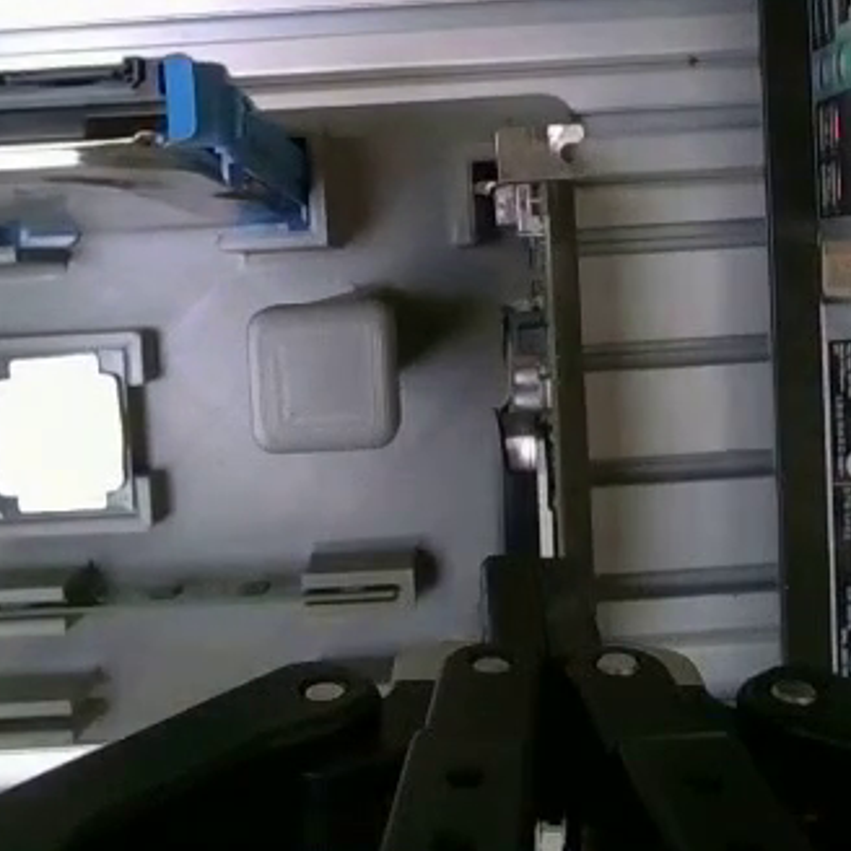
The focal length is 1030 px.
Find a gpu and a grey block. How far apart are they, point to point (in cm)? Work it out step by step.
Gpu: at (533, 382), depth: about 26.9 cm
Grey block: at (323, 374), depth: about 20.2 cm
Gap in the image plane: about 4.7 cm
Depth gap = 26.9 - 20.2 = 6.7 cm
Straight-line distance = sqrt(gap in the image plane^2 + depth gap^2) = sqrt(4.7^2 + 6.7^2) = 8.2 cm
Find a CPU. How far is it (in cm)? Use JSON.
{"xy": [55, 431], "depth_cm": 32.5}
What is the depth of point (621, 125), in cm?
34.7
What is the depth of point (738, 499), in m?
0.346
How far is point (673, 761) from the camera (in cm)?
8.4
